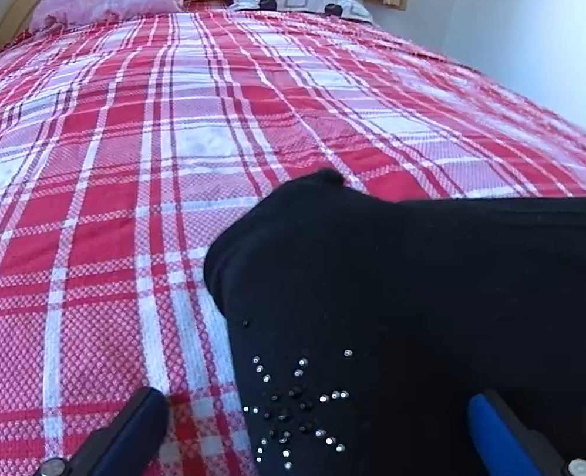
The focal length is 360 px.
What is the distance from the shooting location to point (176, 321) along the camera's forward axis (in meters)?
0.128

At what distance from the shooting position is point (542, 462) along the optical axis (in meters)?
0.056

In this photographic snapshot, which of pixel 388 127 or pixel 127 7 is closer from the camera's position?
pixel 388 127

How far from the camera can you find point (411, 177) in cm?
21.5

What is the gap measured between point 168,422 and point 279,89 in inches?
13.24

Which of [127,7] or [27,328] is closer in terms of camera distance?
[27,328]

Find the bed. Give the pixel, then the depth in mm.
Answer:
[92, 218], 171 mm

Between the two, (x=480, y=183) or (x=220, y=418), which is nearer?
(x=220, y=418)

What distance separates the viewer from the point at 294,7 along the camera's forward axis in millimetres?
1230

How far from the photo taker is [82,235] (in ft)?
0.525

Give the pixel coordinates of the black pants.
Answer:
(444, 336)

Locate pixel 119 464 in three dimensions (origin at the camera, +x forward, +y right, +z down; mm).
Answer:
(67, -44, 53)

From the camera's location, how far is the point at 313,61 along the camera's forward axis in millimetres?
486

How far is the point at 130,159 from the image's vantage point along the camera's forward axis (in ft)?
0.728

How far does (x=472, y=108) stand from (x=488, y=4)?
189.3 cm

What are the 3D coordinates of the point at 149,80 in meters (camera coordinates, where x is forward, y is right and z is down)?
(0.343, -0.156, -0.175)

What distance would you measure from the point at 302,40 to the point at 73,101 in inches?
19.68

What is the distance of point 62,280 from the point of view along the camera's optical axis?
0.444ft

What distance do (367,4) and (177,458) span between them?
2098mm
